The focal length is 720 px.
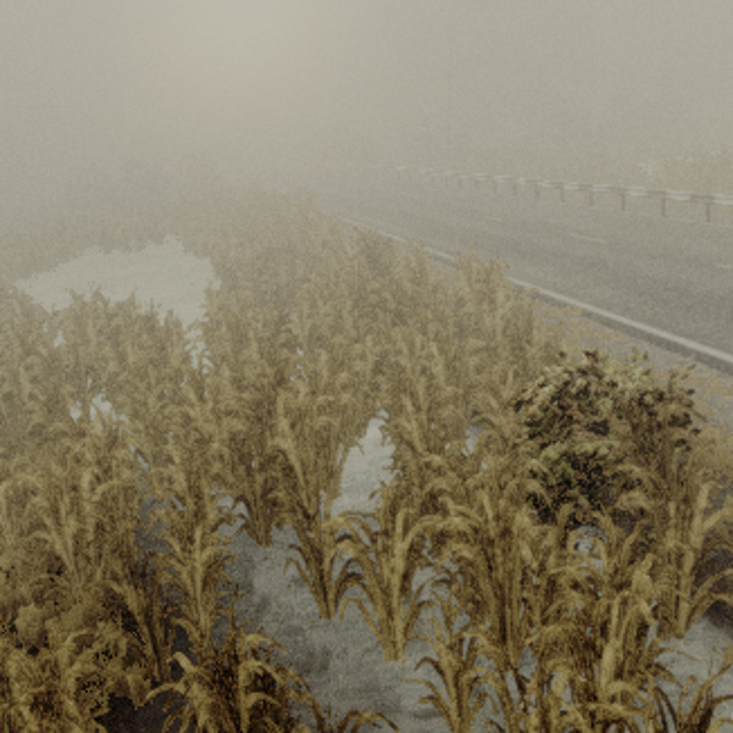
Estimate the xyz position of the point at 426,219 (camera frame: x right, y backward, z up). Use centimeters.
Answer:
(232, -2835, 587)

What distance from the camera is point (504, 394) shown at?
8.27m

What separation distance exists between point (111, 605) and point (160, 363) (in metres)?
6.37

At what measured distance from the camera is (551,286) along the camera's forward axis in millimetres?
16789

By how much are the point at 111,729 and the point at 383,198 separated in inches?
1281

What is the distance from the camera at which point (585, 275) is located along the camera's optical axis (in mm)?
17146

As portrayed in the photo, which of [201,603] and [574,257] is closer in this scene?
[201,603]

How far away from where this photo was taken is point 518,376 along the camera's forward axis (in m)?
10.1

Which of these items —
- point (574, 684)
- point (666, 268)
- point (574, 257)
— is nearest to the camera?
point (574, 684)

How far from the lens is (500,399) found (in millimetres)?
8641

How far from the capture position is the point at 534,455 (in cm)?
715

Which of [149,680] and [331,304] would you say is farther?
[331,304]

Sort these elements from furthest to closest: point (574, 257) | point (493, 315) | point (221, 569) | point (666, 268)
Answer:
point (574, 257)
point (666, 268)
point (493, 315)
point (221, 569)

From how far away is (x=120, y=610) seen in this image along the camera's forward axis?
7.07 metres

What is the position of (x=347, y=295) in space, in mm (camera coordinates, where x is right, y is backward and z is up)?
(-382, -13776, 1388)

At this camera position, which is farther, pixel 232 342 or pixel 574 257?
pixel 574 257

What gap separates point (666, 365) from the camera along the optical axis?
39.2 ft

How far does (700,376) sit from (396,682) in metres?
7.01

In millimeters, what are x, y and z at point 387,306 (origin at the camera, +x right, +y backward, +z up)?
(388, -13611, 1155)

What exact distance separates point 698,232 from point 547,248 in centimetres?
402
